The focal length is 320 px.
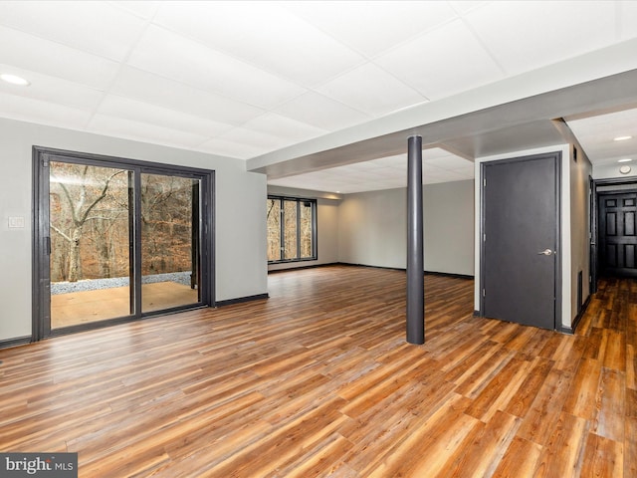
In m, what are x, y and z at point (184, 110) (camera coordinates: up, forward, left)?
(1.31, 3.25, 1.36)

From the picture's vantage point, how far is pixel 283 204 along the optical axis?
400 inches

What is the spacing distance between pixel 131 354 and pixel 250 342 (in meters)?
1.21

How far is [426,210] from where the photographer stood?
9148 millimetres

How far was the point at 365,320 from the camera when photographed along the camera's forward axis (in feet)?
14.9

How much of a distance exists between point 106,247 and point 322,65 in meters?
3.80

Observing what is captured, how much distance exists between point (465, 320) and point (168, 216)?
4.65 meters

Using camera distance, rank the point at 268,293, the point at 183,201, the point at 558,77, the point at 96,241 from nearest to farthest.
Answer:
the point at 558,77
the point at 96,241
the point at 183,201
the point at 268,293

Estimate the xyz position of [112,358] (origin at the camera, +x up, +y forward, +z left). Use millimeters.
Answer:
(-1204, 3246, 2080)

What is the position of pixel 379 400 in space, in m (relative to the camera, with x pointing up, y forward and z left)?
(-1.23, 2.43, -0.46)

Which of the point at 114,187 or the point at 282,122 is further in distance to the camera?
the point at 114,187

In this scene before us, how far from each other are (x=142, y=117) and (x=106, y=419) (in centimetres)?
287

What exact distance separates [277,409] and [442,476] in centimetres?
114

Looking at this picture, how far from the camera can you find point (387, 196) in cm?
1014

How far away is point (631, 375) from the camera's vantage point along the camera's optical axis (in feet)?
9.15

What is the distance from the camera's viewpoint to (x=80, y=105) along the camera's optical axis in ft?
10.3

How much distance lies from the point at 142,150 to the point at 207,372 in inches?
127

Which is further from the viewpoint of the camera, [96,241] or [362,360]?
[96,241]

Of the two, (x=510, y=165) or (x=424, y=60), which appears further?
(x=510, y=165)

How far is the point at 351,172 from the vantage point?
711cm

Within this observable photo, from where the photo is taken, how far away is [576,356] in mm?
3258

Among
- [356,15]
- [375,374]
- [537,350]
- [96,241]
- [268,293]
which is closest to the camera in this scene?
[356,15]

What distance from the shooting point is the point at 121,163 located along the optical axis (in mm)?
4316
